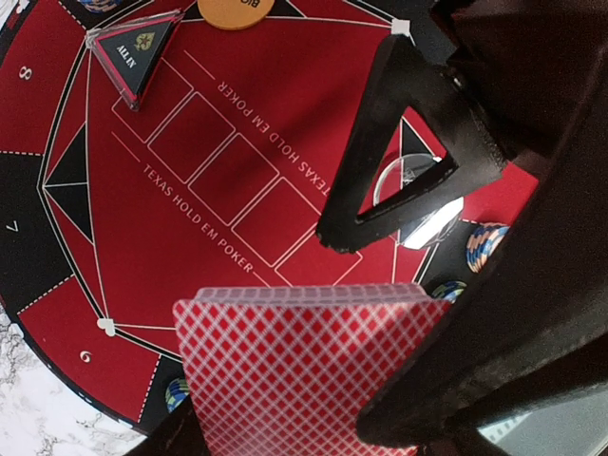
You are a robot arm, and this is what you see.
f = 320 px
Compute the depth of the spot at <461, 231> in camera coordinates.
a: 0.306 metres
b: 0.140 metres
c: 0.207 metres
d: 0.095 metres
c: 0.207 metres
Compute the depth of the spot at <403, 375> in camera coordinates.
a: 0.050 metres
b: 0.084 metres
a: 0.050 metres
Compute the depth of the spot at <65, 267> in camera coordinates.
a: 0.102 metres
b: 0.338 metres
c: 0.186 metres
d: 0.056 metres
c: 0.186 metres
